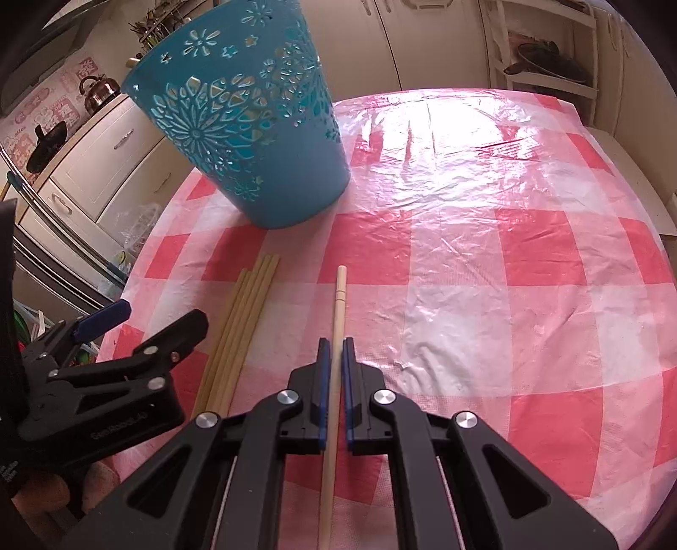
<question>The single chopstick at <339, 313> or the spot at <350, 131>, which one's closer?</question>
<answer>The nearer one is the single chopstick at <339, 313>.</answer>
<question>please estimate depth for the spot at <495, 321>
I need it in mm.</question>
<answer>Roughly 111 mm.</answer>
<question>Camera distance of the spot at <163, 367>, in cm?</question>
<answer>That's 9.0 cm.</answer>
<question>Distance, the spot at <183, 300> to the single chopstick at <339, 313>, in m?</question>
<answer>Best guess: 0.143 m.</answer>
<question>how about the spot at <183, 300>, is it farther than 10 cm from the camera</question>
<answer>yes</answer>
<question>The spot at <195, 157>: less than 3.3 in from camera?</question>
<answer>no</answer>
